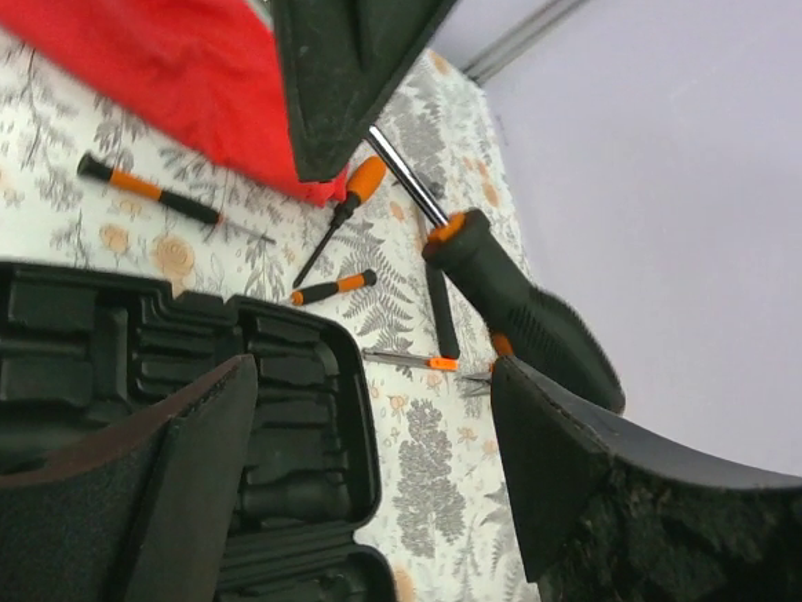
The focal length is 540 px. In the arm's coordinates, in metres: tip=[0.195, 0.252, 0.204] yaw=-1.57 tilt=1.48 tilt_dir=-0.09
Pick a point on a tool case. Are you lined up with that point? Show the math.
Tool case: pixel (46, 356)
Spot straight below the gripper: (106, 490)
Offset right in the image ≈ -0.050 m
Offset up in the image ≈ 0.051 m
Image right, in the arm's axes = (cos(yaw), sin(yaw)) = (cos(-1.57), sin(-1.57)) = (0.001, -1.000)
Image up, in the arm's axes = (-sin(yaw), cos(yaw)) = (1.000, 0.001)
Move = offset right × image right + offset up × image up = -0.050 × (0.001, -1.000) + 0.051 × (1.000, 0.001) = (0.051, 0.050) m
New position = tip + move = (0.195, 0.252) + (0.051, 0.050) = (0.246, 0.302) m
Length of the move = √(0.051² + 0.050²) = 0.071 m
Lined up (within 0.02 m)? 0.071 ≥ 0.02, so no
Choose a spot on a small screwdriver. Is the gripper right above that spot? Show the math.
Small screwdriver: pixel (316, 294)
Spot straight below the gripper: (106, 490)
Offset right in the image ≈ 0.114 m
Offset up in the image ≈ 0.165 m
Image right, in the arm's axes = (cos(yaw), sin(yaw)) = (cos(-1.57), sin(-1.57)) = (0.001, -1.000)
Image up, in the arm's axes = (-sin(yaw), cos(yaw)) = (1.000, 0.001)
Move = offset right × image right + offset up × image up = 0.114 × (0.001, -1.000) + 0.165 × (1.000, 0.001) = (0.165, -0.114) m
New position = tip + move = (0.195, 0.252) + (0.165, -0.114) = (0.360, 0.138) m
Length of the move = √(0.165² + (-0.114)²) = 0.201 m
Lined up (within 0.02 m)? 0.201 ≥ 0.02, so no
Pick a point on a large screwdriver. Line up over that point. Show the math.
Large screwdriver: pixel (532, 325)
Spot straight below the gripper: (106, 490)
Offset right in the image ≈ 0.053 m
Offset up in the image ≈ 0.025 m
Image right, in the arm's axes = (cos(yaw), sin(yaw)) = (cos(-1.57), sin(-1.57)) = (0.001, -1.000)
Image up, in the arm's axes = (-sin(yaw), cos(yaw)) = (1.000, 0.001)
Move = offset right × image right + offset up × image up = 0.053 × (0.001, -1.000) + 0.025 × (1.000, 0.001) = (0.025, -0.053) m
New position = tip + move = (0.195, 0.252) + (0.025, -0.053) = (0.220, 0.199) m
Length of the move = √(0.025² + (-0.053)²) = 0.059 m
Lined up before moving (within 0.02 m)? 0.059 ≥ 0.02, so no
